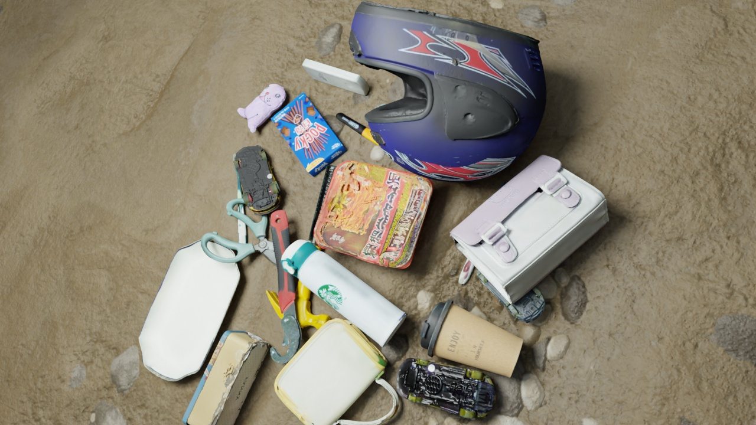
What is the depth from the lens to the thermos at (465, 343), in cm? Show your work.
Edge pixels: (423, 323), (520, 352)
True size parallel to the image plane ~ 15.3 cm
Apparent size = sqrt((520 - 423)**2 + (352 - 323)**2) = 101 px
Focal length ~ 540 px
Distance from the camera = focal length * true size / apparent size = 540 * 15.3 / 101 = 81.8 cm
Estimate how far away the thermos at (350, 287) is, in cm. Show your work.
Edge pixels: (288, 245), (396, 331)
True size parallel to the image plane ~ 22.7 cm
Apparent size = sqrt((396 - 288)**2 + (331 - 245)**2) = 138 px
Distance from the camera = focal length * true size / apparent size = 540 * 22.7 / 138 = 88.8 cm
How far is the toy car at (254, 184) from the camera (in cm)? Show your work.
Edge pixels: (246, 146), (267, 214)
True size parallel to the image plane ~ 13.7 cm
Apparent size = sqrt((267 - 246)**2 + (214 - 146)**2) = 71 px
Distance from the camera = focal length * true size / apparent size = 540 * 13.7 / 71 = 104.2 cm
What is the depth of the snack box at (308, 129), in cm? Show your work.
Edge pixels: (286, 105), (329, 163)
True size parallel to the image plane ~ 14.1 cm
Apparent size = sqrt((329 - 286)**2 + (163 - 105)**2) = 72 px
Distance from the camera = focal length * true size / apparent size = 540 * 14.1 / 72 = 105.8 cm
